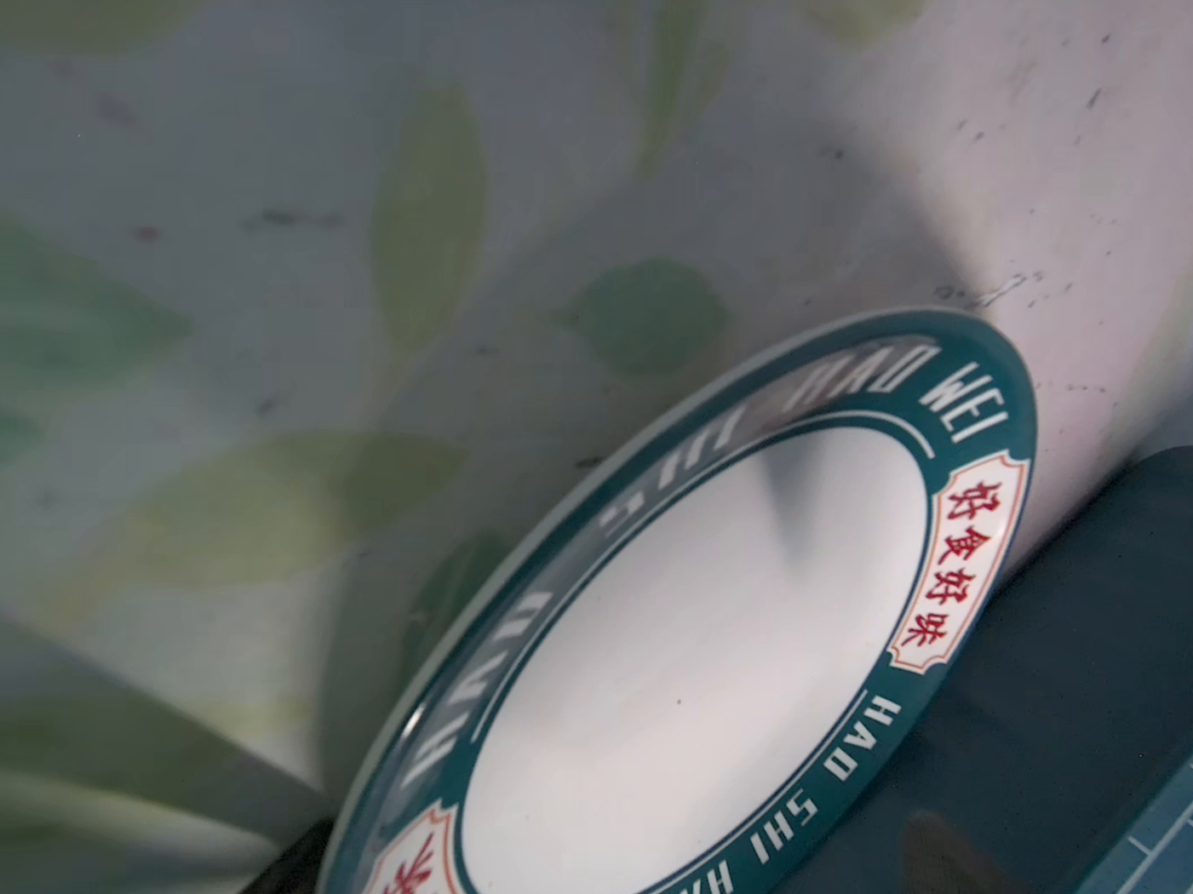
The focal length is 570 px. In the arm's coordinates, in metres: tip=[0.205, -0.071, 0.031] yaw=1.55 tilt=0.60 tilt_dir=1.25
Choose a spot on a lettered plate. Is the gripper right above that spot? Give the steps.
Lettered plate: at (680, 679)
Where the gripper would land: (558, 748)
Offset right in the picture ≈ 0.029 m
Offset up in the picture ≈ -0.002 m
Picture right, in the arm's axes = (cos(yaw), sin(yaw)) = (cos(1.55), sin(1.55)) = (0.021, 1.000)
Picture up, in the arm's axes = (-sin(yaw), cos(yaw)) = (-1.000, 0.021)
Move = offset right × picture right + offset up × picture up = 0.029 × (0.021, 1.000) + (-0.002) × (-1.000, 0.021) = (0.003, 0.029) m
Target = tip + move = (0.205, -0.071) + (0.003, 0.029) = (0.208, -0.042) m
Length of the move = √(0.003² + 0.029²) = 0.029 m
Lined up (within 0.02 m)? 0.029 ≥ 0.02, so no
